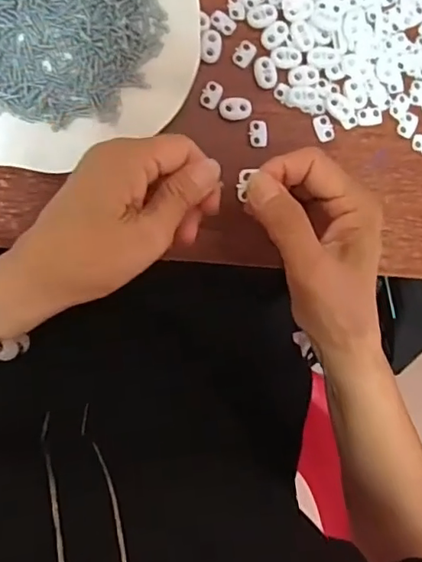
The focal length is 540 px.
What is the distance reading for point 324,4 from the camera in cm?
37.6

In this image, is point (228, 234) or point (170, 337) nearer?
point (228, 234)

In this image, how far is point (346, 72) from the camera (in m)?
0.382

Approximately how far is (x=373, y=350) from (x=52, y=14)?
0.972 feet

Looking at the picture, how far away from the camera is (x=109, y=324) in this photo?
0.405 meters

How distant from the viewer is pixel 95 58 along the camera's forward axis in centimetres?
34.9

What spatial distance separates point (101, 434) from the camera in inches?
15.22

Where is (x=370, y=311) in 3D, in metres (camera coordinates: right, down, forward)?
(0.091, 0.017, 0.317)

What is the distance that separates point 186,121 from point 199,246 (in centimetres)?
8.8

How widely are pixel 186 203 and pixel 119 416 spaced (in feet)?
0.606

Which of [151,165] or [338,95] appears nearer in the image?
[151,165]

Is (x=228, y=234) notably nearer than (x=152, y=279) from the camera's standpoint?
Yes

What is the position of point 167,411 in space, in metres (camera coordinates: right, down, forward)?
(-0.033, 0.096, 0.412)

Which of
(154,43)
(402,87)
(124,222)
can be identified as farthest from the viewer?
(402,87)

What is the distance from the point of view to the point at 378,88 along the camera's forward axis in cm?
39.0

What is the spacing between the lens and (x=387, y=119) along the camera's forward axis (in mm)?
396

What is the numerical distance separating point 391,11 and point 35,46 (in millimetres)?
258

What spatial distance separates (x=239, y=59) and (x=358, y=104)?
0.093 metres

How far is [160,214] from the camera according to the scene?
0.893 feet

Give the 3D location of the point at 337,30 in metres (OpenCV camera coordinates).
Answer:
(0.091, -0.180, 0.376)

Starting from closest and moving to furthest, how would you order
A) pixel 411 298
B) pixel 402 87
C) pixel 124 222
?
pixel 124 222, pixel 402 87, pixel 411 298

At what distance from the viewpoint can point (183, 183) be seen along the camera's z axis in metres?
0.284

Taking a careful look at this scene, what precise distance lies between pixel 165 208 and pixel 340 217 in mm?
97
